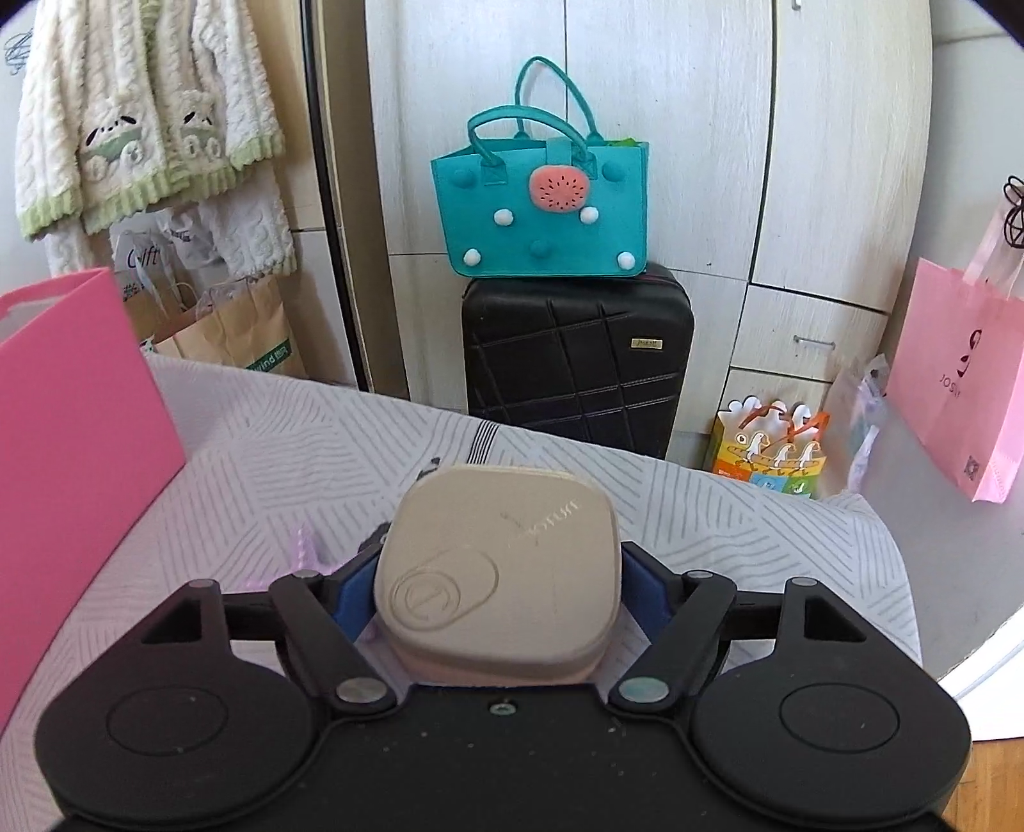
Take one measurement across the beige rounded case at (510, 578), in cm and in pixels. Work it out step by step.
True size ≈ 6.5 cm
Opposite edges: (377, 567), (620, 588)
Size in pixels = √((620 − 377)² + (588 − 567)²) = 244 px
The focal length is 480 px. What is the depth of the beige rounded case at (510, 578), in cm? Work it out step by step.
Distance from the camera = focal length × true size ÷ size in pixels = 480 × 6.5 ÷ 244 = 12.8 cm
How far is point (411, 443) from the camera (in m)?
0.217
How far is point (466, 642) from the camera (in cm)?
10.8
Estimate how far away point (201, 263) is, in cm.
108.3
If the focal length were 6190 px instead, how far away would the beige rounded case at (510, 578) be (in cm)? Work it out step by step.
Distance from the camera = focal length × true size ÷ size in pixels = 6190 × 6.5 ÷ 244 = 164.9 cm
